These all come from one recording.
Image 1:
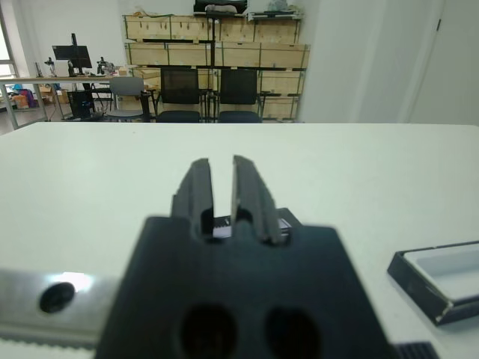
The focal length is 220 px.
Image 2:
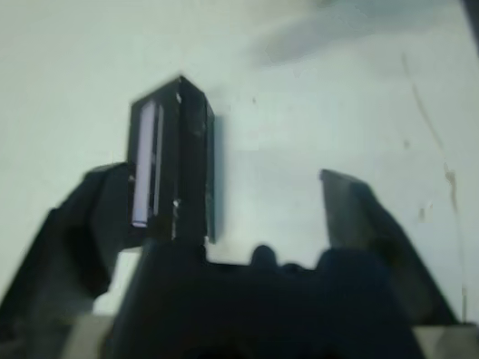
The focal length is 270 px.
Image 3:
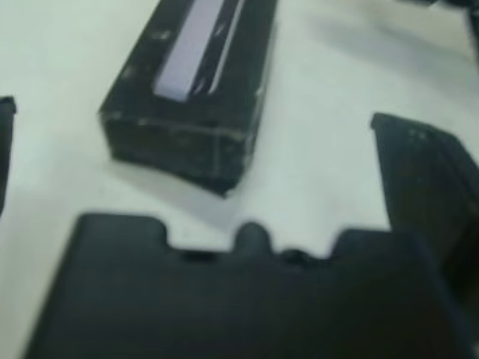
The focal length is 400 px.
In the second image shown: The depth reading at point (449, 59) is 0.21 meters.
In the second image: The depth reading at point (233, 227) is 0.20 meters.
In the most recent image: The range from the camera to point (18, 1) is 0.17 meters.
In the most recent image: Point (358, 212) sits 0.21 meters from the camera.
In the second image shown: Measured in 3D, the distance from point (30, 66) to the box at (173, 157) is 0.23 meters.
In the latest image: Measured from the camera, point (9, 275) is 0.13 meters away.
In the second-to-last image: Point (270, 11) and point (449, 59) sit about 0.16 meters from each other.
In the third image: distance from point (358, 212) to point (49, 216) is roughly 0.15 meters
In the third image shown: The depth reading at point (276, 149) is 0.21 meters.
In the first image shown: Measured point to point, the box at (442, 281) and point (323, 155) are 0.29 meters apart.
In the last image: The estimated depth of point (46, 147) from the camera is 0.15 meters.
